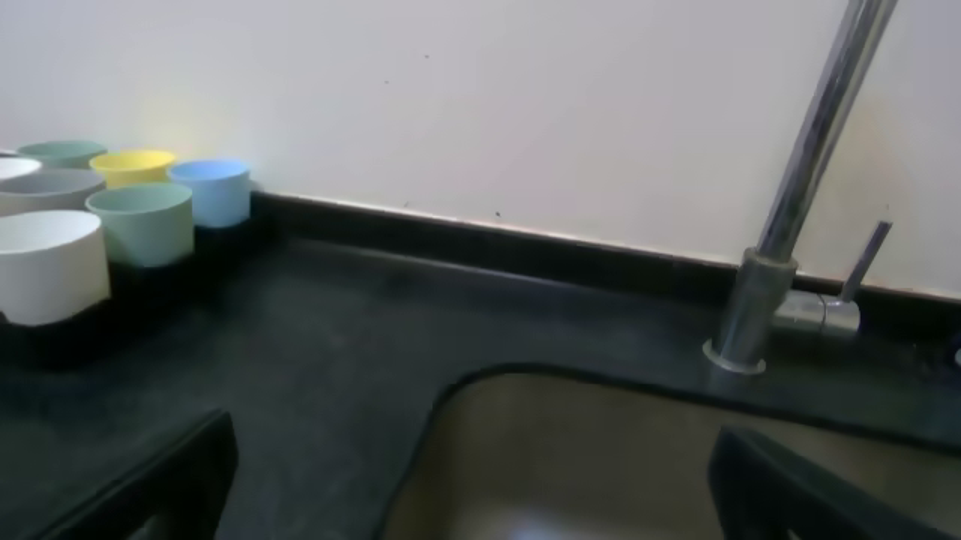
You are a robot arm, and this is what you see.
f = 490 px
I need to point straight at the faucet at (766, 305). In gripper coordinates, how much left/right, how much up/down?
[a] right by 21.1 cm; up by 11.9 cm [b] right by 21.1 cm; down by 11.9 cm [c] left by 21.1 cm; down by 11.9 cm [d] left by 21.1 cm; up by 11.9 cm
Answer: b
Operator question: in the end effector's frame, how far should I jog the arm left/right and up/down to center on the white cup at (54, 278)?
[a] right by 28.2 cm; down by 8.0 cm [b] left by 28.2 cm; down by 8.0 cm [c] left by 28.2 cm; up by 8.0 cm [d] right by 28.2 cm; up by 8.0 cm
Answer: b
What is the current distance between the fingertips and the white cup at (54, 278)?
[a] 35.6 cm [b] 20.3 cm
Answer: a
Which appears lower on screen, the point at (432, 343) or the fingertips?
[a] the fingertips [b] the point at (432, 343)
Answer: a
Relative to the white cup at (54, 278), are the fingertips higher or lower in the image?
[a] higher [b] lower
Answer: b
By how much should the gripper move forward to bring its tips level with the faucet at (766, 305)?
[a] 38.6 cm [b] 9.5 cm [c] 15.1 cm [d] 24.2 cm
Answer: d
